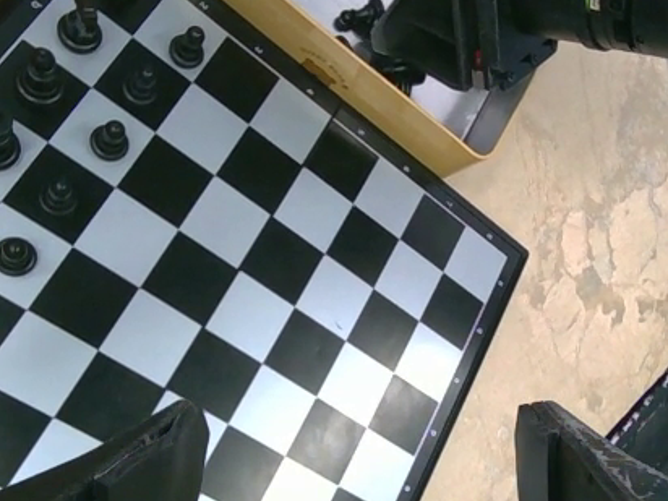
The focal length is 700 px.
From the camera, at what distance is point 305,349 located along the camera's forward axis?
1.106ft

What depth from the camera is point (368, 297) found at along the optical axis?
0.356 metres

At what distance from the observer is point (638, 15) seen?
0.261m

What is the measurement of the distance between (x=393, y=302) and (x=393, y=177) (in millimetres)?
67

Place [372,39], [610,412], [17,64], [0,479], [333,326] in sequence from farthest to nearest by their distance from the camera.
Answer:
[610,412], [372,39], [333,326], [17,64], [0,479]

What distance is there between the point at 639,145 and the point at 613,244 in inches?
3.21

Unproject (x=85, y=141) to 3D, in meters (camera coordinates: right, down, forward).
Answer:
(-0.105, -0.045, 0.312)

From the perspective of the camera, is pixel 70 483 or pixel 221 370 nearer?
pixel 70 483

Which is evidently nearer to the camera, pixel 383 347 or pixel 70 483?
pixel 70 483

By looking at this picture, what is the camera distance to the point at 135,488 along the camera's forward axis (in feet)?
0.356

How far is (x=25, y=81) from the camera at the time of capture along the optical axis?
11.81 inches

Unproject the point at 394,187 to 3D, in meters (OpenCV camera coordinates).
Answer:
(0.033, -0.033, 0.374)

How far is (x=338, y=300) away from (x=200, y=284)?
0.068 meters

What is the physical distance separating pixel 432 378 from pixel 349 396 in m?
0.049

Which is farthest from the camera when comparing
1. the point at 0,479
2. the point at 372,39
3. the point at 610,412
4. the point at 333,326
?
the point at 610,412

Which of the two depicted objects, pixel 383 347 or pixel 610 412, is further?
pixel 610 412

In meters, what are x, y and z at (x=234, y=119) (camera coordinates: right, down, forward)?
(-0.046, -0.062, 0.342)

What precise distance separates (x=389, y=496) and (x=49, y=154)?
0.221 m

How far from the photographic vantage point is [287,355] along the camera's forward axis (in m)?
0.333

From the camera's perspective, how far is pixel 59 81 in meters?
0.304

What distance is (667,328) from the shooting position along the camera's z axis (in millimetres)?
469

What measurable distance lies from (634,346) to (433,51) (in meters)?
0.247

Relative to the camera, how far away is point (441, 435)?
0.360 meters
